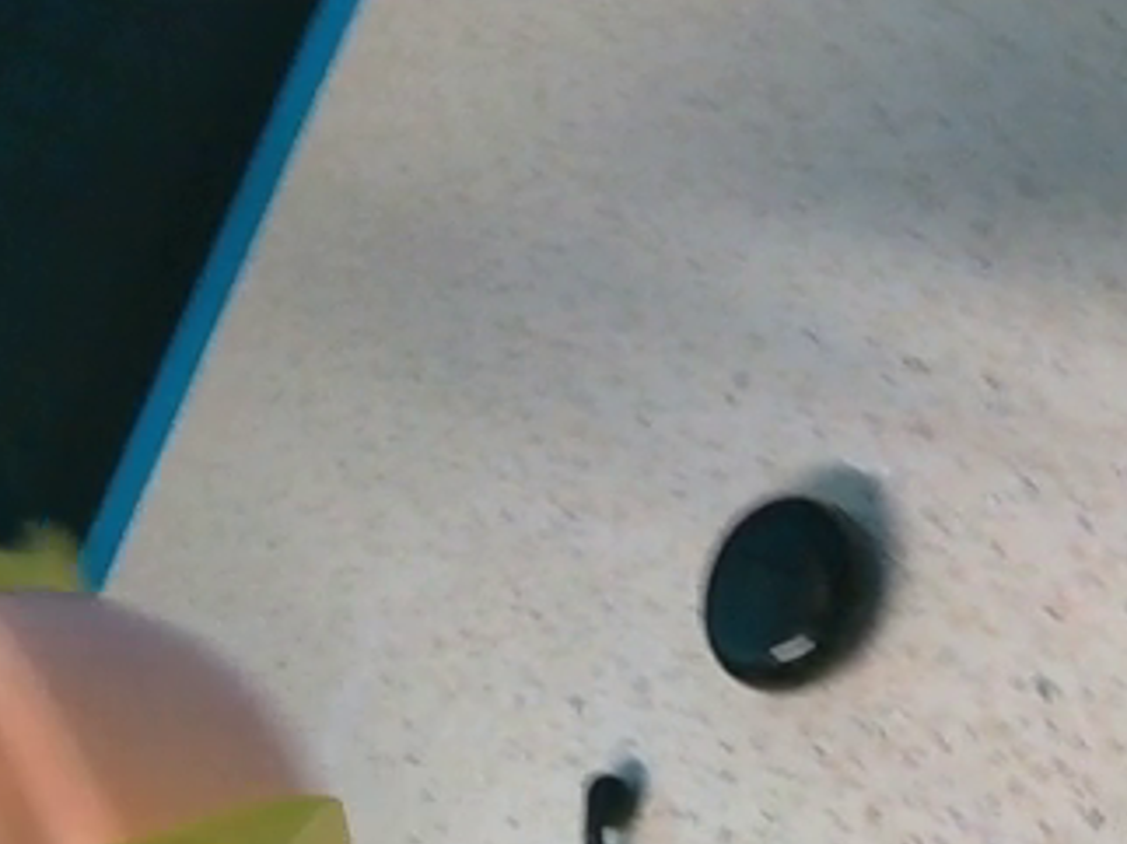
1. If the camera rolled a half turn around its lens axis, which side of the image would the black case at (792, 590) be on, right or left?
Left.
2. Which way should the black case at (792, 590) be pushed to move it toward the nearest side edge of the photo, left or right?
Right.
